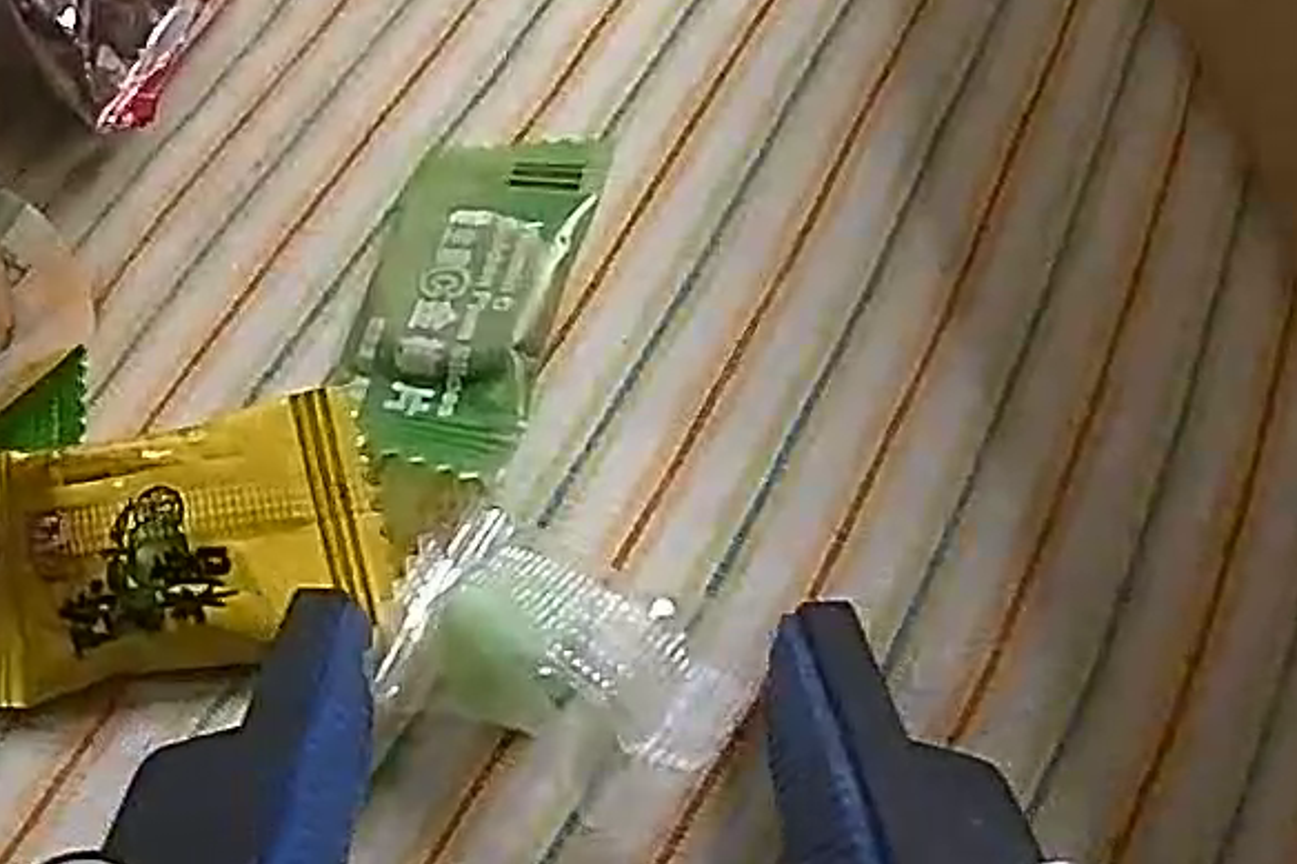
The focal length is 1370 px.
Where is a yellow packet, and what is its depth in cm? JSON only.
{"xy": [169, 547], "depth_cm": 13.0}
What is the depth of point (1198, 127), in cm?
15.7
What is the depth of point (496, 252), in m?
0.155
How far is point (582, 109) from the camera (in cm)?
17.2
